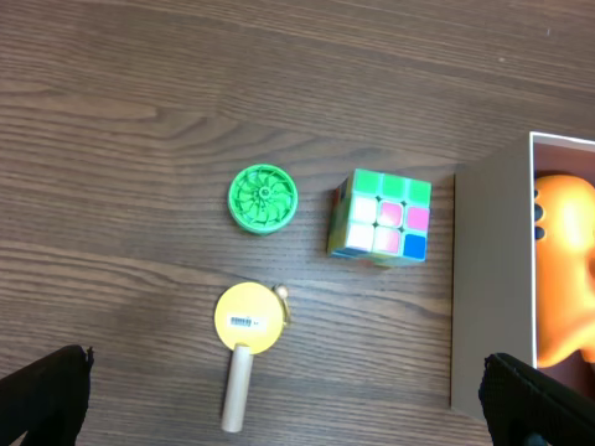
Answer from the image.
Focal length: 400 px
Which way should the end effector shift to line up with the colour puzzle cube, left or right?
a. right
b. left
Answer:
a
Does the orange toy sit on the left-hand side of the gripper in this picture?
a. No
b. Yes
Answer:
a
am i left of the green round disc
a. Yes
b. No
Answer:
b
Robot, how far forward along the gripper's axis is the orange toy from your fingertips?
a. 16.0 cm
b. 8.0 cm
c. 31.8 cm
Answer:
a
